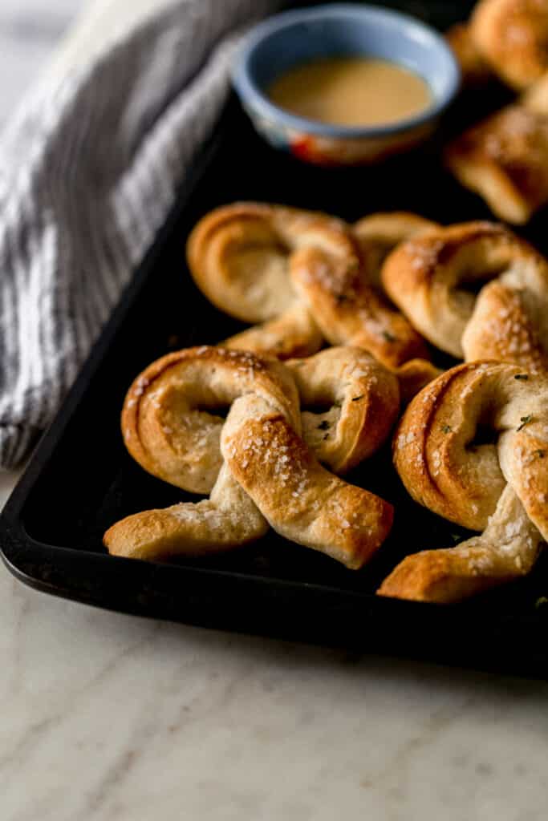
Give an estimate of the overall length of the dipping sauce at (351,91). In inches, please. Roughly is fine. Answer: 3 inches
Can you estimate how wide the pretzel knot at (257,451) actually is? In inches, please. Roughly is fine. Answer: 4 inches
